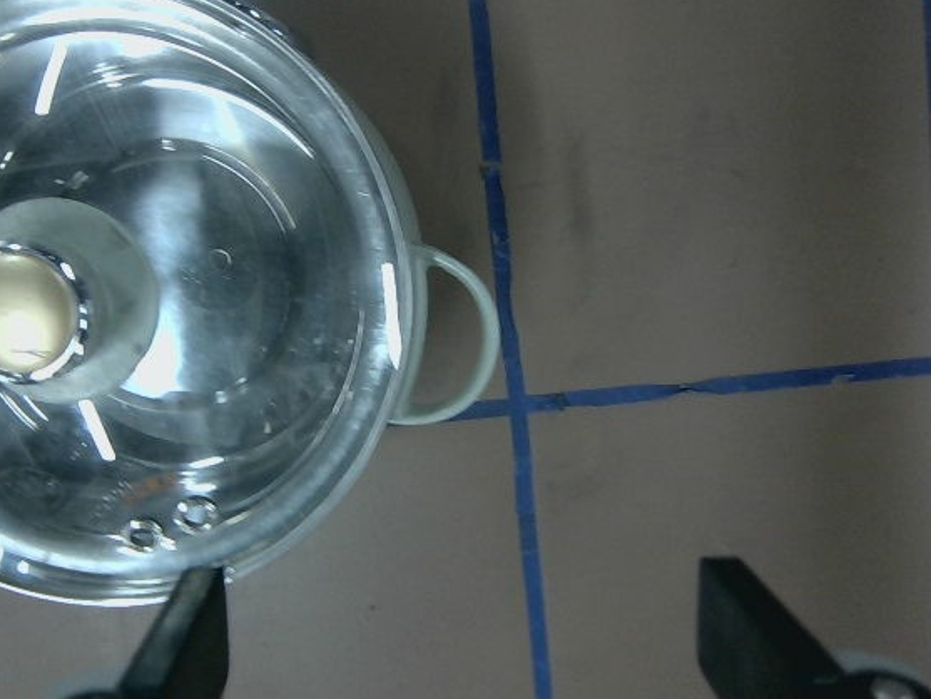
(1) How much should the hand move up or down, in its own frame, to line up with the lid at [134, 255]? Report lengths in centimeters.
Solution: Move 6.2 centimeters up.
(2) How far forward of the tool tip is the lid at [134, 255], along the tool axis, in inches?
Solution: Something like 4.1 inches.
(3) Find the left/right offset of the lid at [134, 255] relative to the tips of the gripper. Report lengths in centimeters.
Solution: It's 10.1 centimeters left.
